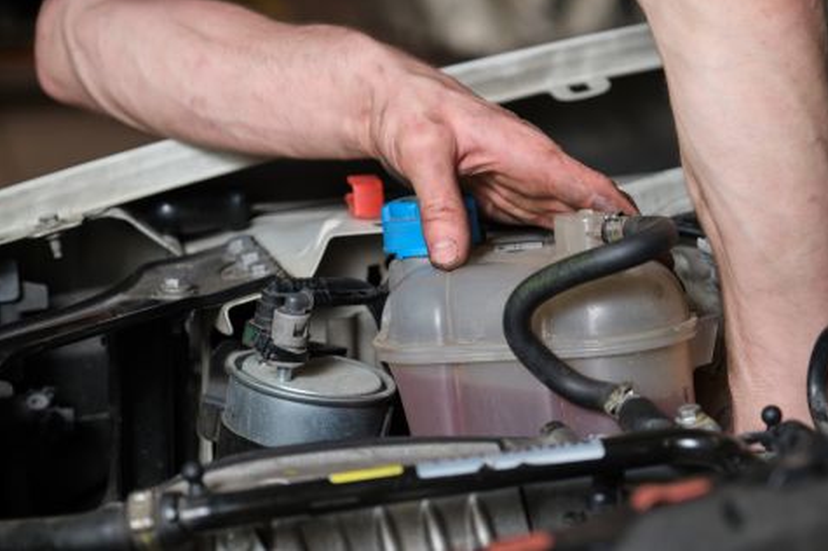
Input: Work out how far the coolant reservoir is from the camera's viewpoint.
A. 1993 millimetres
B. 1132 millimetres
Output: B. 1132 millimetres
Input: So how far away from us is the spot at pixel x=701, y=61 in this picture?
A. 551 millimetres
B. 2219 millimetres
C. 1106 millimetres
D. 275 millimetres
Output: C. 1106 millimetres
Input: I'd like the distance from the camera to the blue reservoir cap located at x=412, y=227.
A. 4426 millimetres
B. 1213 millimetres
C. 2317 millimetres
D. 635 millimetres
Output: B. 1213 millimetres
Input: Depth estimate for the canister lid, please.
A. 1171 millimetres
B. 1882 millimetres
Output: A. 1171 millimetres
Input: Camera distance of the spot at pixel x=7, y=442?
A. 1264 millimetres
B. 2236 millimetres
C. 3956 millimetres
D. 715 millimetres
Output: A. 1264 millimetres
Input: The spot at pixel x=488, y=271 closer than 600 millimetres to the lens?
A. No
B. Yes
Output: A. No
Input: Compute the depth of the spot at pixel x=663, y=391 in camera coordinates.
A. 1138 millimetres
B. 518 millimetres
Output: A. 1138 millimetres
